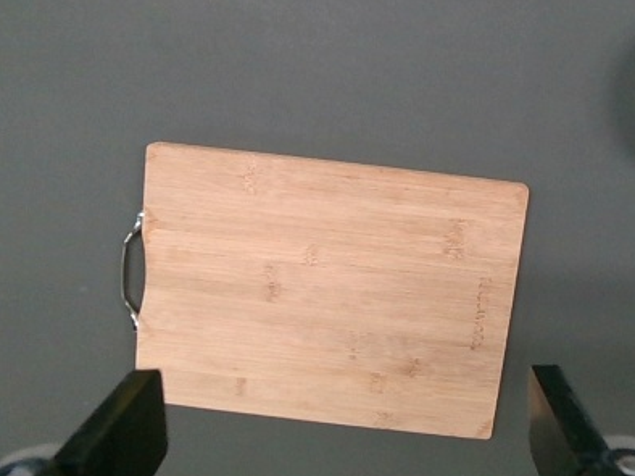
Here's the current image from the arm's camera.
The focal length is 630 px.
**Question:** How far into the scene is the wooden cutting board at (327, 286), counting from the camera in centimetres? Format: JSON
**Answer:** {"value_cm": 55.1}

